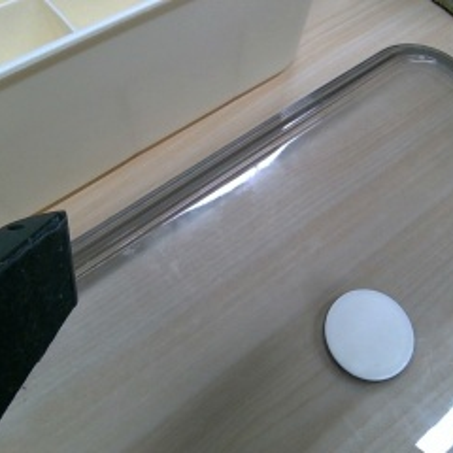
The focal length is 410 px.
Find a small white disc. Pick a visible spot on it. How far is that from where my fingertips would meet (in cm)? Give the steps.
Where the fingertips would meet: at (282, 250), depth ≈ 11.2 cm
Small white disc: at (369, 335), depth ≈ 15.7 cm
Ahead = object depth - fingertip depth = 15.7 - 11.2 = 4.5 cm
Right of the fingertips ≈ 3.8 cm
Down from the fingertips ≈ 3.6 cm
Straight-line distance = √(ahead² + right² + down²) = √(4.5² + 3.8² + 3.6²) = 6.9 cm
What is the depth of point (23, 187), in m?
0.15
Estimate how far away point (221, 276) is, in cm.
17.0
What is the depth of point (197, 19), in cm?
14.6
